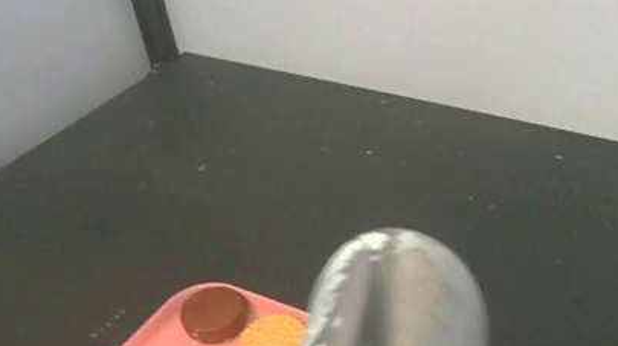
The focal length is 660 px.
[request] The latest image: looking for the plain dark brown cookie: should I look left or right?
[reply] left
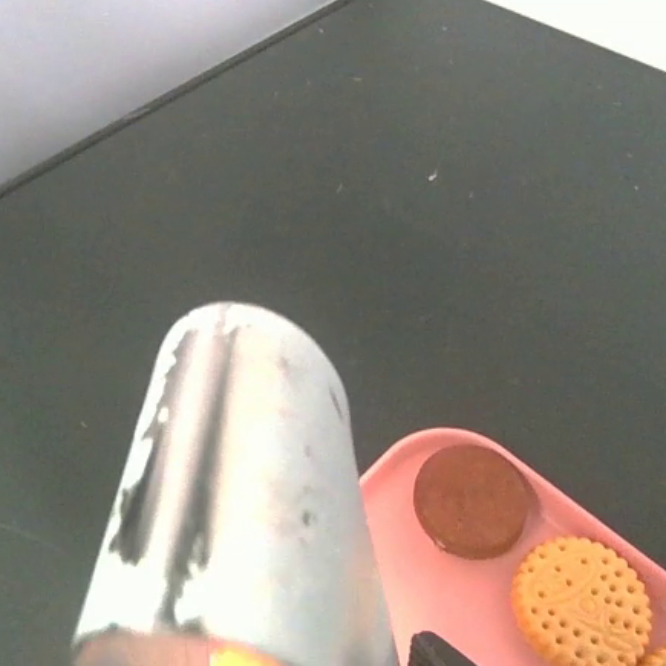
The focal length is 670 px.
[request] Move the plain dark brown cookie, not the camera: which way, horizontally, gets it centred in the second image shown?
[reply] left
